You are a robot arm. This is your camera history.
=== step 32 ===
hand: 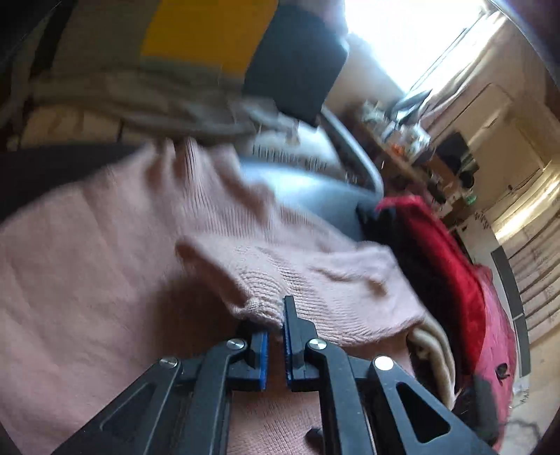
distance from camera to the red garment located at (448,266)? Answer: 28.4 cm
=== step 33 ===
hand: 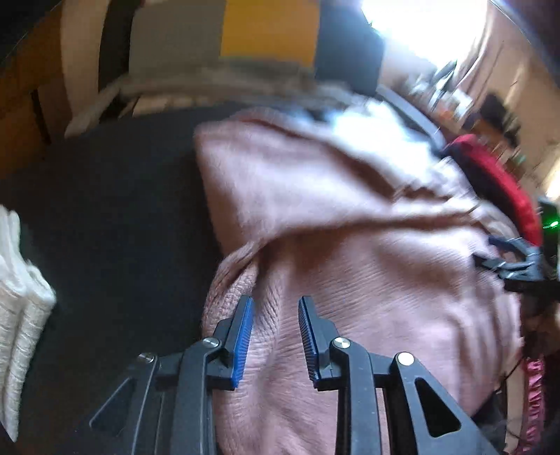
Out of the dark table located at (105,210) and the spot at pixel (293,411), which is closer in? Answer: the spot at pixel (293,411)
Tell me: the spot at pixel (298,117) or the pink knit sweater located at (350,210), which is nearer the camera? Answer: the pink knit sweater located at (350,210)
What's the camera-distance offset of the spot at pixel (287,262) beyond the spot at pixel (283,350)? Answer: 2.8 cm
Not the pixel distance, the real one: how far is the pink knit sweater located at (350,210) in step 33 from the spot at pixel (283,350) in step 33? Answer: 11.5 cm
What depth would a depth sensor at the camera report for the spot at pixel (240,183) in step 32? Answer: 24.0 cm
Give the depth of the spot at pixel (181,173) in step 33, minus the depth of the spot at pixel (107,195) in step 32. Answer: 5.4 cm
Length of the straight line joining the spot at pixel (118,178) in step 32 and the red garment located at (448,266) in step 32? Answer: 48.4 cm
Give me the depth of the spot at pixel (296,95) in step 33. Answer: 55.2 cm
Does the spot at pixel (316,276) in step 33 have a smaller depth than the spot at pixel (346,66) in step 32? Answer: yes
